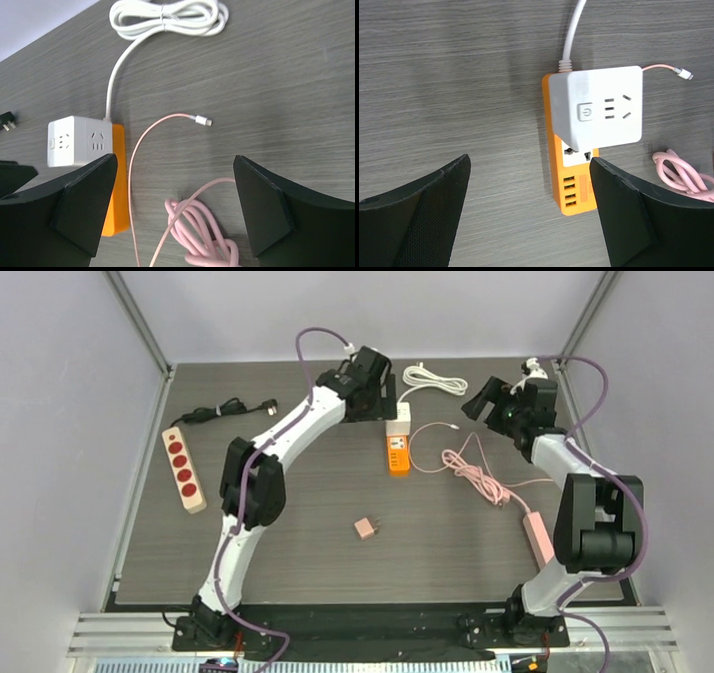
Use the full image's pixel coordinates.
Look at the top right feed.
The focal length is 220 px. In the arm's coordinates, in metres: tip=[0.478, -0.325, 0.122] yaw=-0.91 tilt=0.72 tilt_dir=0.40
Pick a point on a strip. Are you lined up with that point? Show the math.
Strip: at (572, 189)
Spot straight below the gripper: (513, 134)
Offset right in the picture: about 0.061 m
Offset up in the picture: about -0.059 m
Picture right, in the arm's axes = (cos(yaw), sin(yaw)) = (cos(-0.91), sin(-0.91)) = (0.614, -0.790)
Picture up, in the arm's axes = (-sin(yaw), cos(yaw)) = (0.790, 0.614)
Move = offset right * picture right + offset up * picture up = 0.061 * (0.614, -0.790) + (-0.059) * (0.790, 0.614) = (-0.009, -0.084) m
Target = tip + move = (0.478, -0.325) + (-0.009, -0.084) = (0.469, -0.409) m
Distance to move = sqrt((-0.009)^2 + (-0.084)^2) = 0.084 m
Lined up (within 0.02 m)? 0.084 >= 0.02, so no
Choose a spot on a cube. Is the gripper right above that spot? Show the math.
Cube: at (597, 108)
Spot straight below the gripper: (513, 134)
Offset right in the picture: about 0.051 m
Offset up in the picture: about 0.034 m
Picture right, in the arm's axes = (cos(yaw), sin(yaw)) = (cos(-0.91), sin(-0.91)) = (0.614, -0.790)
Picture up, in the arm's axes = (-sin(yaw), cos(yaw)) = (0.790, 0.614)
Move = offset right * picture right + offset up * picture up = 0.051 * (0.614, -0.790) + 0.034 * (0.790, 0.614) = (0.058, -0.019) m
Target = tip + move = (0.478, -0.325) + (0.058, -0.019) = (0.536, -0.344) m
Distance to move = sqrt(0.058^2 + (-0.019)^2) = 0.061 m
Lined up (within 0.02 m)? 0.061 >= 0.02, so no
